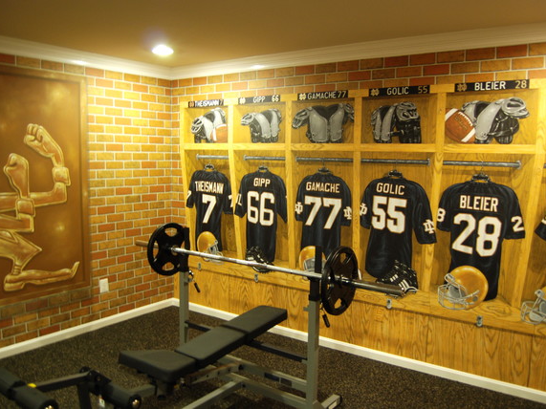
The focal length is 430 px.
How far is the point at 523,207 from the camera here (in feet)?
10.3

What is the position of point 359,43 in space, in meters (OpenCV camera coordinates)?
(0.71, -1.32, 3.54)

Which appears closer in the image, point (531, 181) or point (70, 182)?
point (531, 181)

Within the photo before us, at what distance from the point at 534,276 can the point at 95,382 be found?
3.09 meters

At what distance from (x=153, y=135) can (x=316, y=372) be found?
10.2 feet

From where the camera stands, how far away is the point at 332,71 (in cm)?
380

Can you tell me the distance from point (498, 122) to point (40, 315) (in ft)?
13.7

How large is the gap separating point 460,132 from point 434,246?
934 millimetres

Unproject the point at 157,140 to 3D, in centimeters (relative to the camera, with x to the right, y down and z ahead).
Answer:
(-127, -70, 479)

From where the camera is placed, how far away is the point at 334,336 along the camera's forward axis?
4.01 meters

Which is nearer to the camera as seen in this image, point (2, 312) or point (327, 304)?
point (327, 304)

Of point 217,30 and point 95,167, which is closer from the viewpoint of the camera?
point 217,30

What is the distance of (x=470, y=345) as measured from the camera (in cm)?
337

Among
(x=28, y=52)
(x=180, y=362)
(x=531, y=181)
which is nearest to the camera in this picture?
(x=180, y=362)

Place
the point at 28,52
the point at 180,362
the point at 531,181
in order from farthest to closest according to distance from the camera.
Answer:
the point at 28,52 → the point at 531,181 → the point at 180,362

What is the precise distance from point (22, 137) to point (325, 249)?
9.18 feet

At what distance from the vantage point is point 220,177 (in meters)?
4.57

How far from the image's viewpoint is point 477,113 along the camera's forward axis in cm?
321

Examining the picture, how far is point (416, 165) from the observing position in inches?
140

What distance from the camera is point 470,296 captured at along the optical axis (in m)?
3.32

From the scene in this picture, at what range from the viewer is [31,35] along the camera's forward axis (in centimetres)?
345

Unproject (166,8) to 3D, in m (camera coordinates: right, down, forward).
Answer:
(-0.65, -1.21, 2.68)

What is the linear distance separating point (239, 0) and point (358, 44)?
136cm
